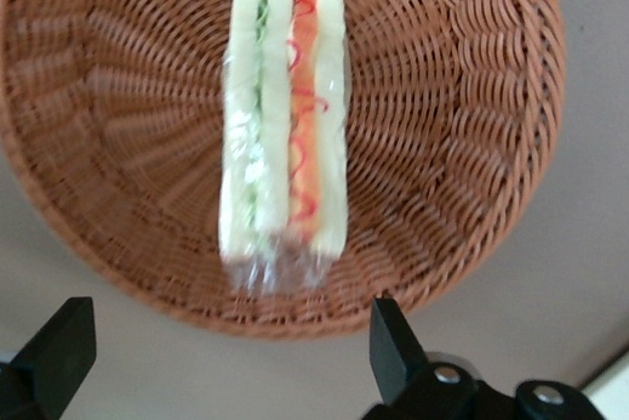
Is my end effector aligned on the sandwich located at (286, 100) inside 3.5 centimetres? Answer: no
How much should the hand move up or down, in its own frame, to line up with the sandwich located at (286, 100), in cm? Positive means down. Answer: -6.9
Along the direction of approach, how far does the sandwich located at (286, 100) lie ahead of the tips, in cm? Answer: 3.7
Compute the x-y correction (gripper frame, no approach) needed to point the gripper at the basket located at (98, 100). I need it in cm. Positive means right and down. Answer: (-9.4, -6.4)
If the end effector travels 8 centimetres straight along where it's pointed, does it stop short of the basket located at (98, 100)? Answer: yes
